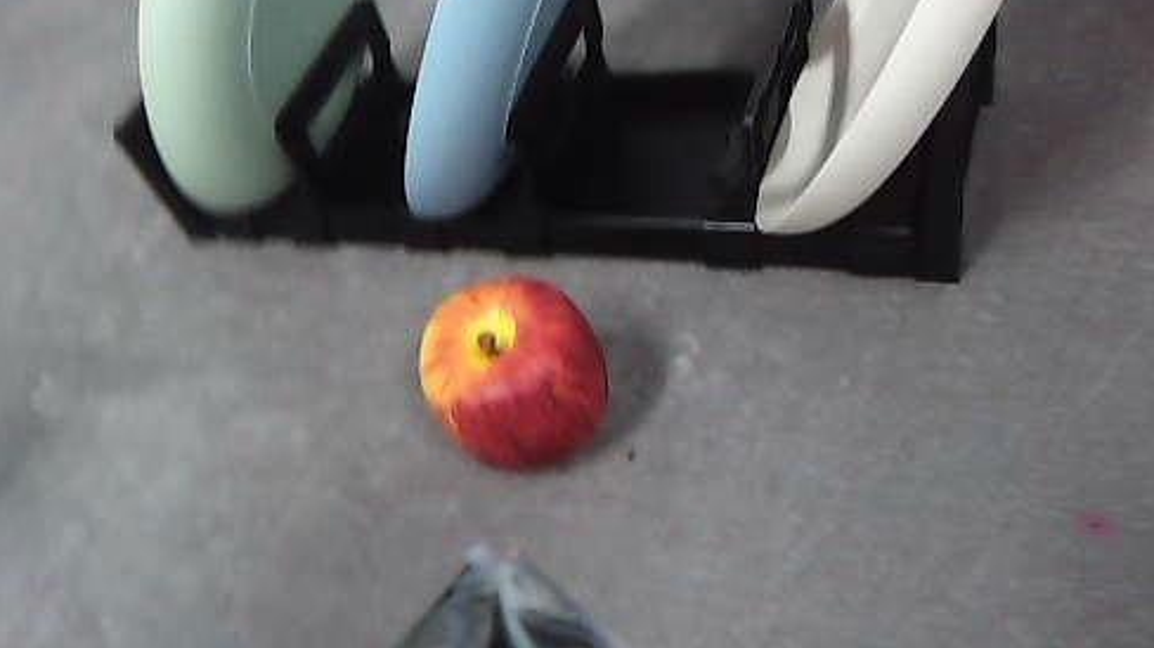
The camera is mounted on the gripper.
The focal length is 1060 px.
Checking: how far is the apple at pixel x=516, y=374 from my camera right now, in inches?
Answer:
Around 15.2 inches
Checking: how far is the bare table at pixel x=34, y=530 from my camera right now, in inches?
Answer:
Around 19.5 inches
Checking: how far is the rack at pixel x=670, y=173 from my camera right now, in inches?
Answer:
Around 19.8 inches
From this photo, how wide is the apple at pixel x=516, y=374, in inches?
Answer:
Around 2.6 inches
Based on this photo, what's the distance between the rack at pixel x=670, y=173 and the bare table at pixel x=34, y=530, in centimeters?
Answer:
Around 34.0 centimeters
